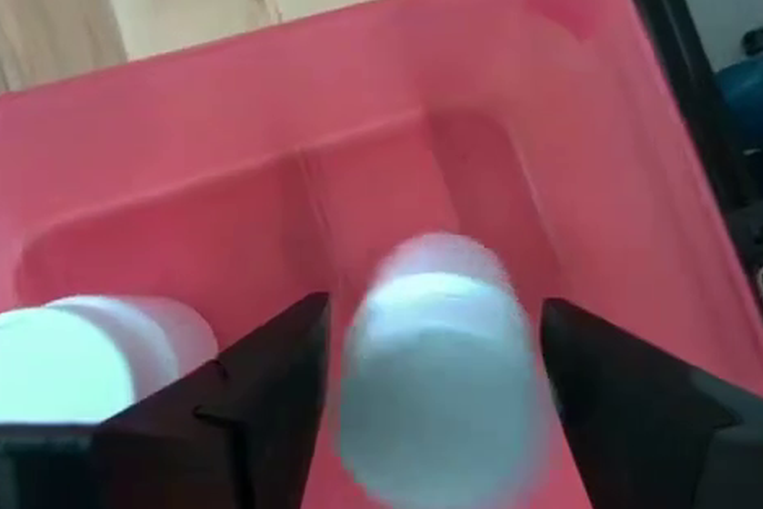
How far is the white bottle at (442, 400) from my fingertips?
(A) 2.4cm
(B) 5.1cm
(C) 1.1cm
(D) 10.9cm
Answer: (A)
